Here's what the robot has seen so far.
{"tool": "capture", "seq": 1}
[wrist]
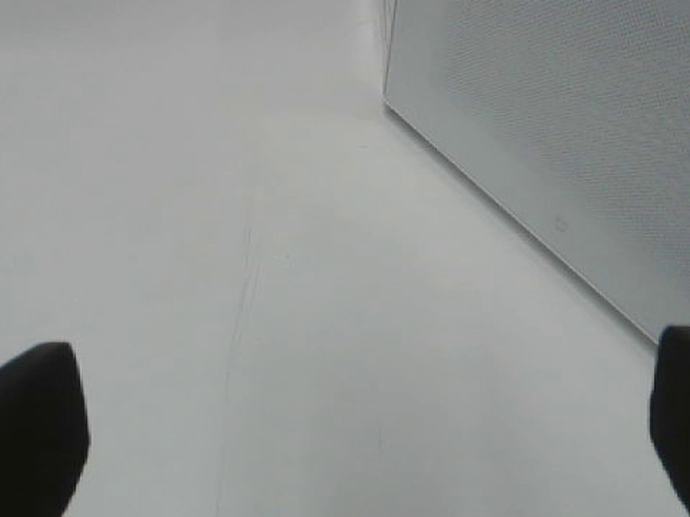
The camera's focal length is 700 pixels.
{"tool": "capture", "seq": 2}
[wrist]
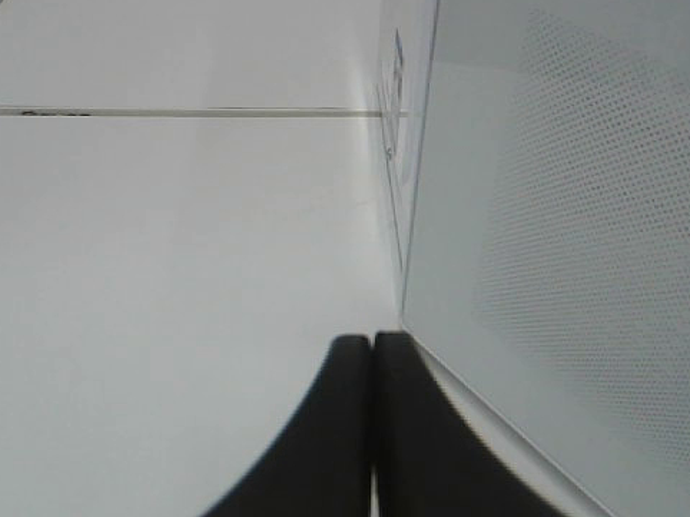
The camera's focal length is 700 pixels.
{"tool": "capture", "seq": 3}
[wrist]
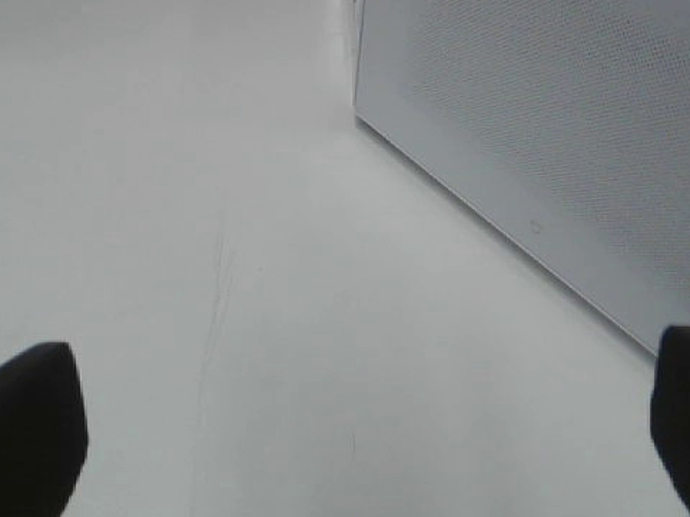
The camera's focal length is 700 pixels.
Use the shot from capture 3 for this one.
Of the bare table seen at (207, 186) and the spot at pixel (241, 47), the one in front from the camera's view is the bare table seen at (207, 186).
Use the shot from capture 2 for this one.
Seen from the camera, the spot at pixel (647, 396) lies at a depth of 0.26 m.
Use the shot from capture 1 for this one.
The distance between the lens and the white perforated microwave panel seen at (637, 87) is 0.34 m.
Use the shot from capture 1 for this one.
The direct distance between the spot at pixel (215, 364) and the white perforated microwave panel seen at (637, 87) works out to 0.27 m.
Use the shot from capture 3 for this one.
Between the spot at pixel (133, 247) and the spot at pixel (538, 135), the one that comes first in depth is the spot at pixel (538, 135).
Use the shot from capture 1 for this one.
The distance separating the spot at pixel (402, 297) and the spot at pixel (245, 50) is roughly 0.27 m.
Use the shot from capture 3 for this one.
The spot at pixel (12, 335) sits 0.42 m from the camera.
